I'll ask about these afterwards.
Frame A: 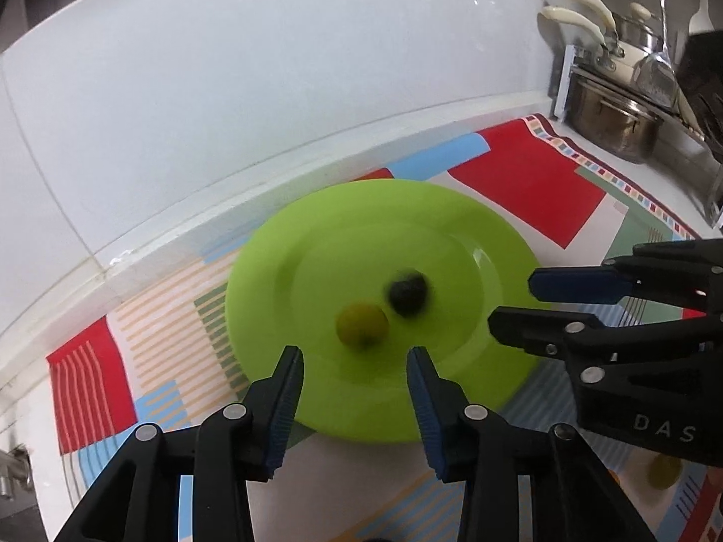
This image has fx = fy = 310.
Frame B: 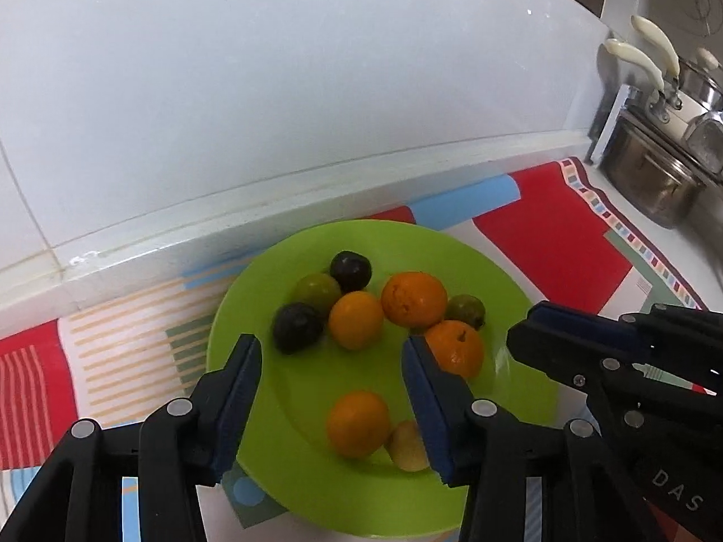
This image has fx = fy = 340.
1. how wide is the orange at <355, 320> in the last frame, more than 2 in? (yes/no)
no
